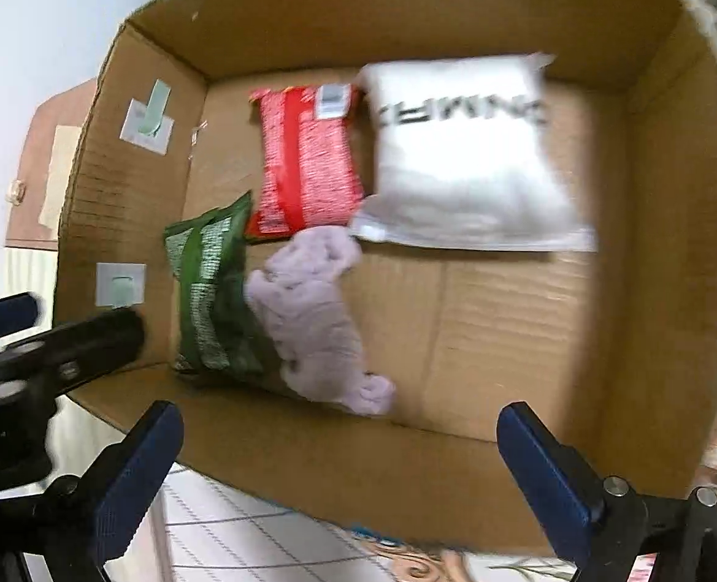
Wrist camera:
lens-to-point <406, 117> distance	16.7 cm
lens-to-lilac soft cloth at <311, 321> distance	19.3 cm
lens-to-green packet at <213, 297> distance	20.1 cm
lens-to-red packet at <308, 162> distance	20.1 cm
lens-to-white diamond-patterned tablecloth at <293, 560> distance	24.9 cm
lens-to-point <116, 491> distance	6.1 cm
point <83, 462> observed depth	31.0 cm
